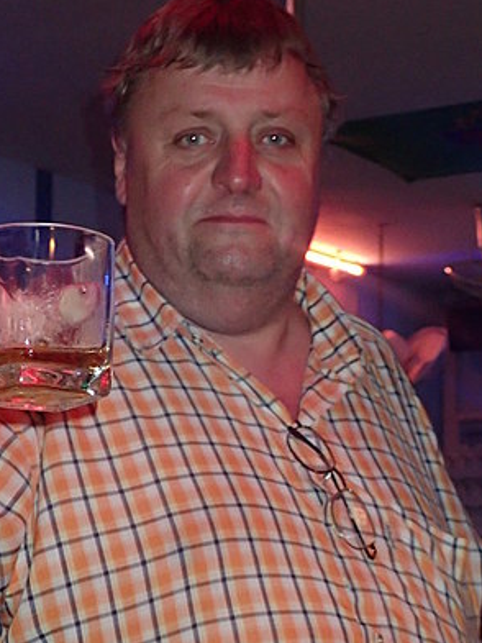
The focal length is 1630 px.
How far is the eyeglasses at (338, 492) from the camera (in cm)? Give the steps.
Opposite edges: (292, 424), (374, 560)
Physical size ≈ 12.5 cm
Size in the image = √((374 - 292)² + (560 - 424)²) = 159 px
Distance from the camera = focal length × physical size / size in the image = 1630 × 12.5 / 159 = 128.1 cm
